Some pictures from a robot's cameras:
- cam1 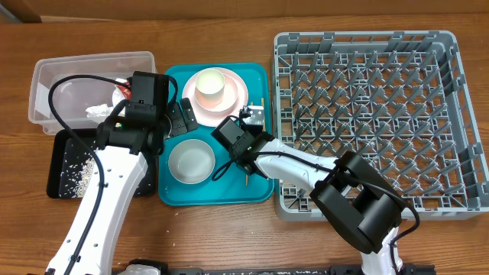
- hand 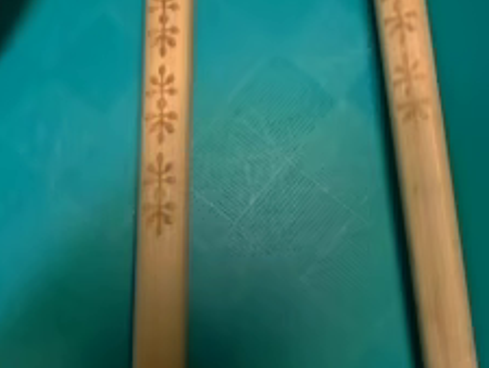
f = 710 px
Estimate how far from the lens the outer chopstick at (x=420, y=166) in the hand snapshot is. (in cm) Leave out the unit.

10.9

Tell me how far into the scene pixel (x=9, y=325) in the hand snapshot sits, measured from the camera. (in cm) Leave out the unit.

10.1

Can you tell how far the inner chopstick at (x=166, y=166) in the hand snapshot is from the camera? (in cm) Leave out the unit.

10.7

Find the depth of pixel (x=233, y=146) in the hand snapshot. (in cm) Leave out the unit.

11.0

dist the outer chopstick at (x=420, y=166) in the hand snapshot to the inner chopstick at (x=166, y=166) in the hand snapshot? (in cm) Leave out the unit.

3.8

